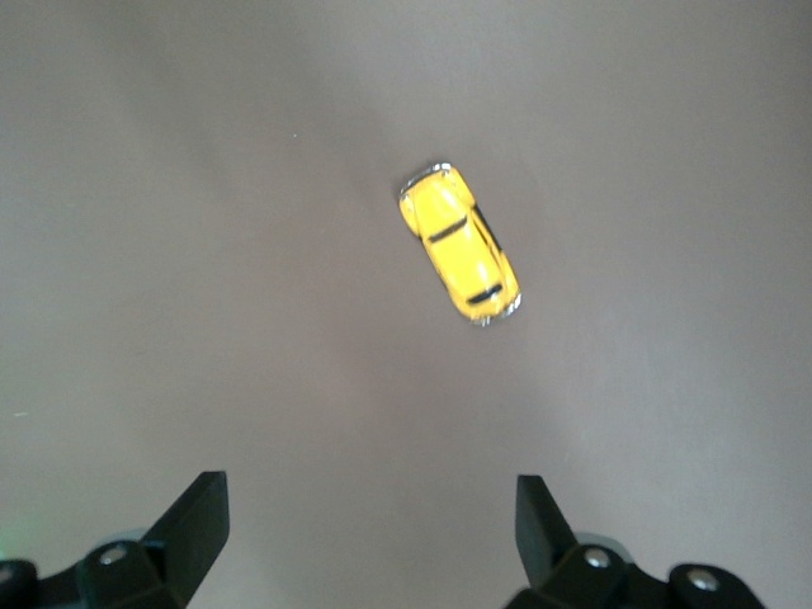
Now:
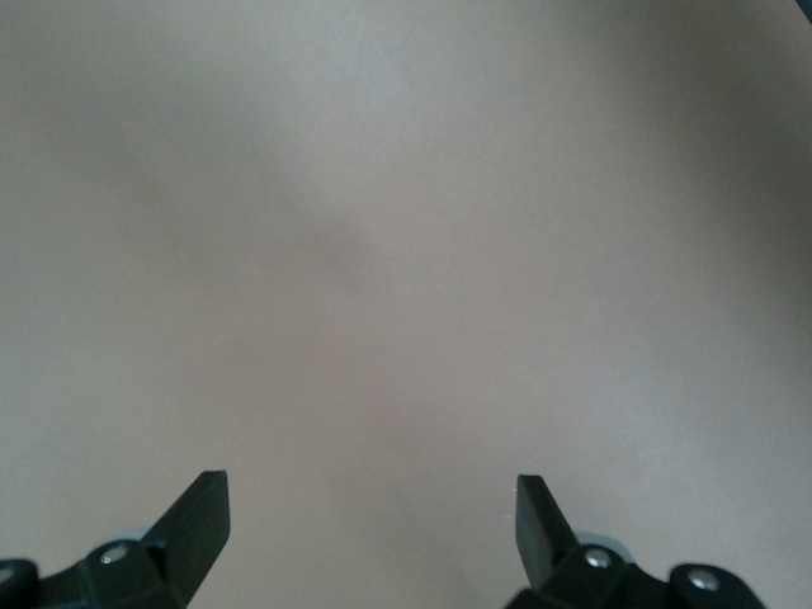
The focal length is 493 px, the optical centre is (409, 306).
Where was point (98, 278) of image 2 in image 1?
[200, 143]
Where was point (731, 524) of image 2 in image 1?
[773, 507]
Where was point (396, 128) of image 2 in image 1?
[560, 43]
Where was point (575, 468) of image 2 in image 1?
[643, 429]
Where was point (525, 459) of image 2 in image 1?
[598, 411]
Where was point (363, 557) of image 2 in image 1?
[418, 467]
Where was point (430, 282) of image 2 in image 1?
[552, 220]
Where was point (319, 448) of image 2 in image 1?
[398, 360]
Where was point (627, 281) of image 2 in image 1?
[755, 261]
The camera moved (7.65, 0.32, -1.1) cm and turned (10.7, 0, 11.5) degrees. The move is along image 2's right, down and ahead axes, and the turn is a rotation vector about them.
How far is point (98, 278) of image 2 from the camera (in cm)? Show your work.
Match in image 1: (200, 143)
Lens distortion: small
Without the rotation = (200, 143) rotated by (-10.7, 0, -11.5) degrees = (189, 282)
Parallax in x = 189 - 98 = 91 px
Pixels from centre = 189 - 409 = -220 px
Depth = (focal length * move right - pixels from centre * move ahead) / parallax = (493 * 7.65 - (-220) * (-1.1)) / 91 = (3771.45 - 242) / 91 = 3529.45 / 91 = 38.8 cm
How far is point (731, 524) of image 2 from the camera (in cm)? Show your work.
Match in image 1: (773, 507)
Lens distortion: small
Without the rotation = (773, 507) rotated by (-10.7, 0, -11.5) degrees = (849, 536)
Parallax in x = 849 - 731 = 118 px
Pixels from centre = 849 - 409 = 440 px
Depth = (focal length * move right - pixels from centre * move ahead) / parallax = (493 * 7.65 - 440 * (-1.1)) / 118 = (3771.45 - (-484)) / 118 = 4255.45 / 118 = 36.1 cm
